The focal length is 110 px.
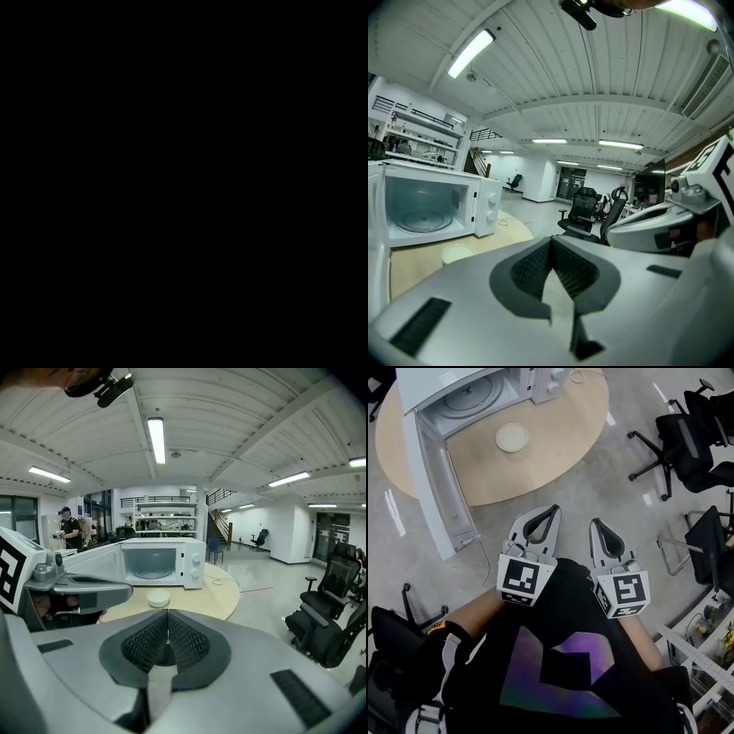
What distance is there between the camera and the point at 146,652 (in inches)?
2.46

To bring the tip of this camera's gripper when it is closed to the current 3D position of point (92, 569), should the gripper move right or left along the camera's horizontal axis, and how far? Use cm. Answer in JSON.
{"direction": "left", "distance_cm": 29.6}

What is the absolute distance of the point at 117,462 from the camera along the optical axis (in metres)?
2.04

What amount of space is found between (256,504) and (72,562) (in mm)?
6370

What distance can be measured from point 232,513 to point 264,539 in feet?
7.28

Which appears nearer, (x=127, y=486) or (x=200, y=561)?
(x=200, y=561)

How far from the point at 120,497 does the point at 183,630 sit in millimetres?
6677

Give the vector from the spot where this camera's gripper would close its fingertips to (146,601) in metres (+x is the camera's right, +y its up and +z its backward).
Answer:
(-0.147, -0.174, -0.346)

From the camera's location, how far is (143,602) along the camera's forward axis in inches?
17.15

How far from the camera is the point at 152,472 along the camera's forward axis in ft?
8.62

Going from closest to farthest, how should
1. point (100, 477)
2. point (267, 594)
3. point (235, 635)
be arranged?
point (235, 635), point (267, 594), point (100, 477)

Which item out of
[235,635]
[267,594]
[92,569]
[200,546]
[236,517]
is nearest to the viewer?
[235,635]

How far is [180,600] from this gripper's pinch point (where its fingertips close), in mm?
411

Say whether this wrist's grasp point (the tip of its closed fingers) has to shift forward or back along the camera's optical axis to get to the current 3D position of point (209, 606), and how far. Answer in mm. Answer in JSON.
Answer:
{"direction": "forward", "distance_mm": 342}

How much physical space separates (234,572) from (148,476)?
4.00 meters

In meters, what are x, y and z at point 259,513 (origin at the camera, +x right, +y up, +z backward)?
(3.716, 1.849, -4.597)

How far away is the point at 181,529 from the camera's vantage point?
3417 mm

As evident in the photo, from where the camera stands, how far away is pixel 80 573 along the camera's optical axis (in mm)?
240

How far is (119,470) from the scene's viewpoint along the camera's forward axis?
2.43 meters

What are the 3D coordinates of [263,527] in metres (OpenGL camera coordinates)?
(3.818, 1.120, -4.555)

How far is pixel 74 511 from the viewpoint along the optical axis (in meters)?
3.08

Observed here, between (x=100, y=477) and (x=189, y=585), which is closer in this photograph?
(x=189, y=585)

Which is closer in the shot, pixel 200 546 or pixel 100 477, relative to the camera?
pixel 200 546

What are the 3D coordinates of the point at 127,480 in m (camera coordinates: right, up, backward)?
(-1.836, 2.462, -3.021)

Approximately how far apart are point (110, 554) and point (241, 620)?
169.8 cm

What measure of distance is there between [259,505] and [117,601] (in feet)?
20.49

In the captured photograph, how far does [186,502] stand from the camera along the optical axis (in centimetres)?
309.8
